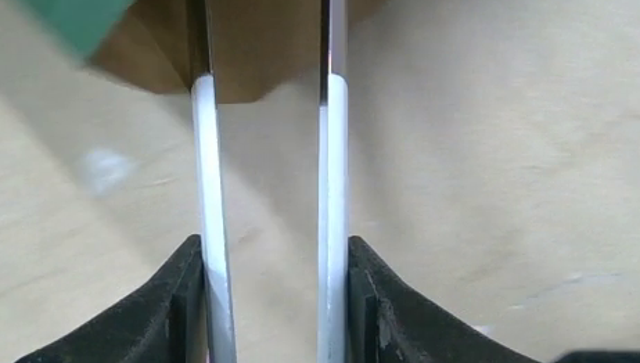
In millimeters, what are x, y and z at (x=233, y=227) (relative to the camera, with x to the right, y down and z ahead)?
(-30, 16, 205)

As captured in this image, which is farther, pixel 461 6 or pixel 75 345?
pixel 461 6

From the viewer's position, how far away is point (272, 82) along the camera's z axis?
207mm

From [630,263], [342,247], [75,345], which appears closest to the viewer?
[75,345]

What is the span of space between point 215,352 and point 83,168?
11.0 cm

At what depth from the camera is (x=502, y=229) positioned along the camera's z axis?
20.2cm

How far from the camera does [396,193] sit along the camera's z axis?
20.4 centimetres

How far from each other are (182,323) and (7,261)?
14.1 centimetres

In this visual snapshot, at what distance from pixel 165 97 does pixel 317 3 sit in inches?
2.45

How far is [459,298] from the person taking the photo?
0.201m

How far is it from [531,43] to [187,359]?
0.518 ft

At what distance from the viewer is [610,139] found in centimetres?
20.2

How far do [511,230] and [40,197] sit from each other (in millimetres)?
163

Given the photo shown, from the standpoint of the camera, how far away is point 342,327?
131mm

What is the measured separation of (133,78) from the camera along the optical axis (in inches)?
8.18

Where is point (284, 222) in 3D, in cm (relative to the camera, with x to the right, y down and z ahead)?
(-1.2, 1.4, 20.4)

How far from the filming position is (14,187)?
20.8 cm

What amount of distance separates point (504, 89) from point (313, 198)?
0.242ft

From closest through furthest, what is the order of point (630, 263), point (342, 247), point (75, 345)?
1. point (75, 345)
2. point (342, 247)
3. point (630, 263)

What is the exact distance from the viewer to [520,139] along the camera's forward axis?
0.203 meters

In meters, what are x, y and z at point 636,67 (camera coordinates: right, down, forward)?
(0.104, -0.038, 0.203)
